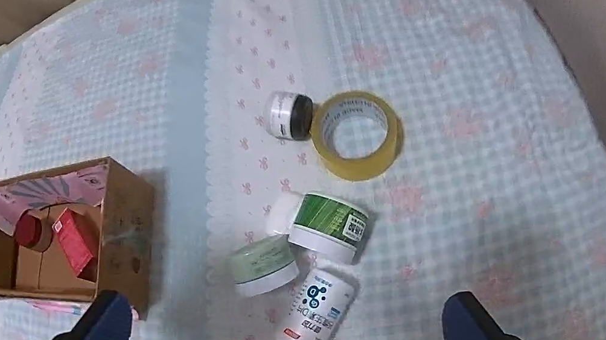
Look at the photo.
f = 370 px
Say whether the yellow tape roll appears up or down from the small white bottle in the image. Answer: up
Would the yellow tape roll be too wide to fit between fingers spread 200mm apart? True or false? Answer: false
